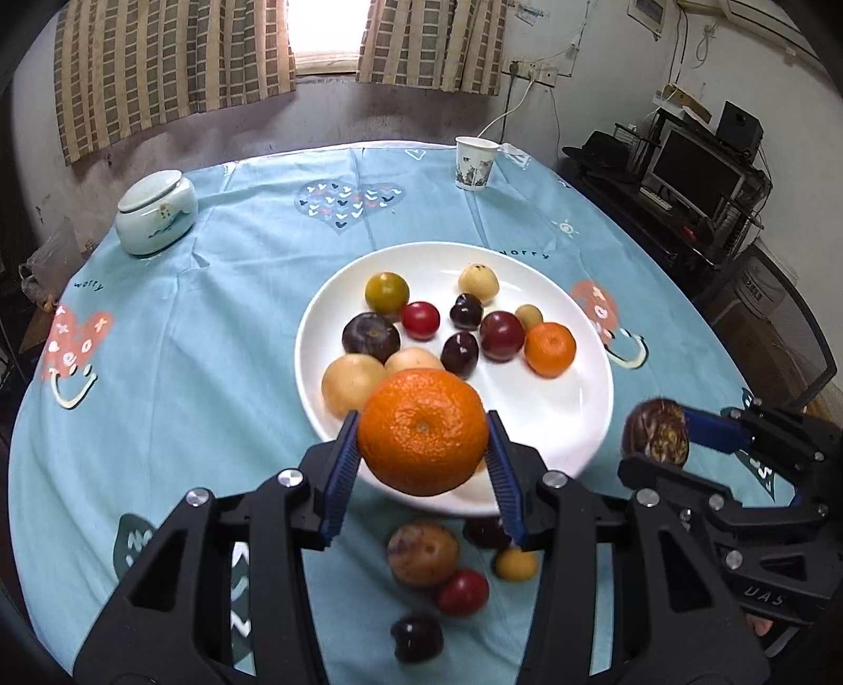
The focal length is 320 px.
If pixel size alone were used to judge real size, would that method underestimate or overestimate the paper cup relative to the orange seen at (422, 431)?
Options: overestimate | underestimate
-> underestimate
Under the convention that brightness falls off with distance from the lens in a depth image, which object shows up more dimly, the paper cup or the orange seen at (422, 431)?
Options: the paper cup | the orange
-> the paper cup
